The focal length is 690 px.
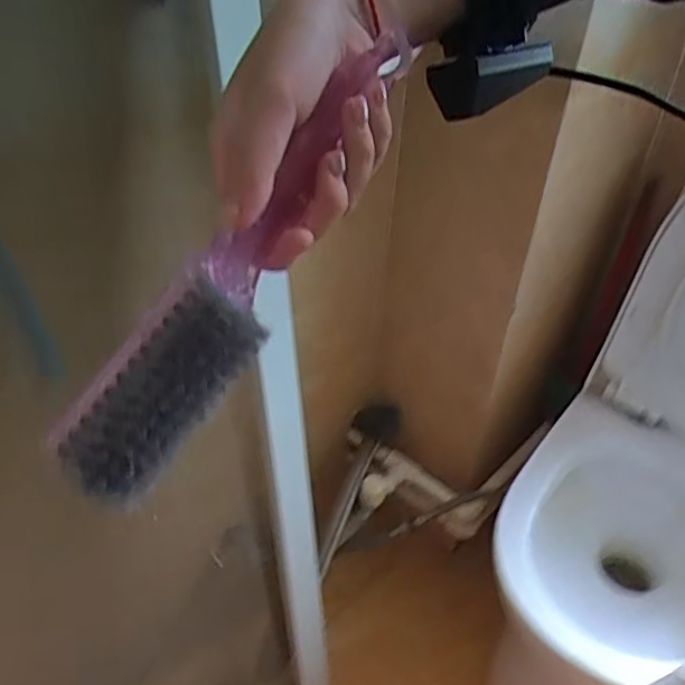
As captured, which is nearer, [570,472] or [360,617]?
[570,472]

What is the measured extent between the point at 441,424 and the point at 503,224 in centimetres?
40.8

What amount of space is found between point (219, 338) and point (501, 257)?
2.647ft

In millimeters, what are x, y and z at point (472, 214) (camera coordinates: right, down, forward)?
(174, -171, 923)

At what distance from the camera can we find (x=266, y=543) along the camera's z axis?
103.5 cm

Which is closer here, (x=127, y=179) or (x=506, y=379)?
(x=127, y=179)

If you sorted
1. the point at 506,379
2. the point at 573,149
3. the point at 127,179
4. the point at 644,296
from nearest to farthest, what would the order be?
1. the point at 127,179
2. the point at 573,149
3. the point at 644,296
4. the point at 506,379

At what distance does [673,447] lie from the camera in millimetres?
1032

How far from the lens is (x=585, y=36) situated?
29.84 inches

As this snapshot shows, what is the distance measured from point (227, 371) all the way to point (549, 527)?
2.841 ft

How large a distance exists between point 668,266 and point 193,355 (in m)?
0.878

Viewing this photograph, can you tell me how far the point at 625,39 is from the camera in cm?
81.7

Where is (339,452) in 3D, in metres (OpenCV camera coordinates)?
(-0.005, 0.198, 1.243)

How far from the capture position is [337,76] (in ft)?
0.992

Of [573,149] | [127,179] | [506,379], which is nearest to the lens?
[127,179]

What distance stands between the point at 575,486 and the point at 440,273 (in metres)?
0.372

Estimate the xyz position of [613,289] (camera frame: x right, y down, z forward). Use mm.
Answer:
(485, -95, 1235)

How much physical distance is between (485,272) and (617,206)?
11.22 inches

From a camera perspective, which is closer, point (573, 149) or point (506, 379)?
point (573, 149)

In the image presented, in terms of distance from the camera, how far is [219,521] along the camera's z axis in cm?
97.8

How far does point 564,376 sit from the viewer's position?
1275 mm

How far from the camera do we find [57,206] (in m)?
0.628

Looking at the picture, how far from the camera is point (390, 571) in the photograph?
4.107 ft
